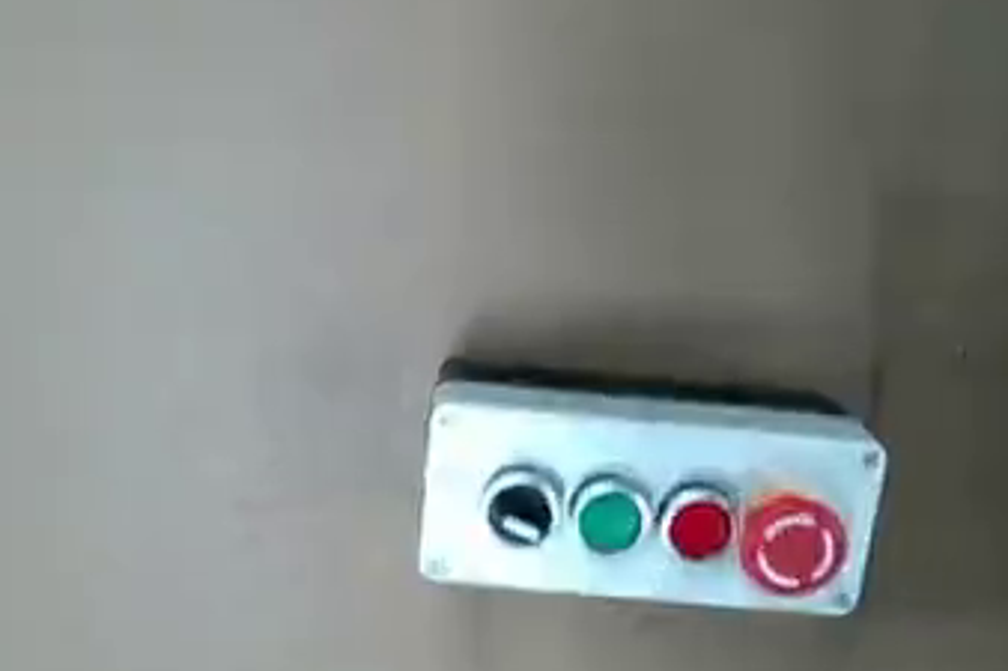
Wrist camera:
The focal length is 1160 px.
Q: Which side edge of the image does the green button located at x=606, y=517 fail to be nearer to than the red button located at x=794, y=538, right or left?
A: right
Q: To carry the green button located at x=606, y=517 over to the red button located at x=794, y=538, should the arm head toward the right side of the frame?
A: yes
